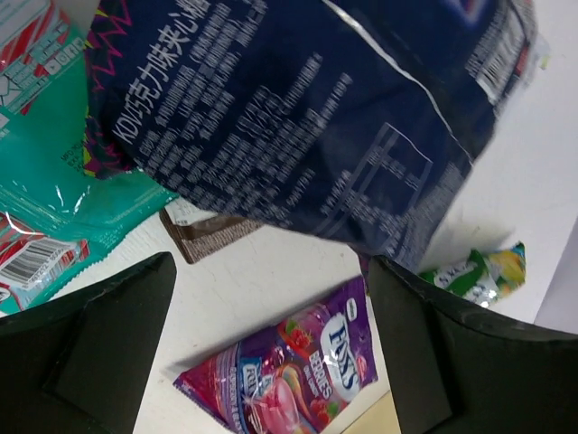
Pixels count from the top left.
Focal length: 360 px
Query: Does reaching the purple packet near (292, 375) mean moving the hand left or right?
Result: Right.
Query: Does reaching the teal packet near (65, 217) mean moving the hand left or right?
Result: Left.
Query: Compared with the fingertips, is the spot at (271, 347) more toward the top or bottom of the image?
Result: Bottom.
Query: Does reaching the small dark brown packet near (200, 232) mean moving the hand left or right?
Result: Left.
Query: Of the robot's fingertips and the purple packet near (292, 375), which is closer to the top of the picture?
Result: The robot's fingertips.
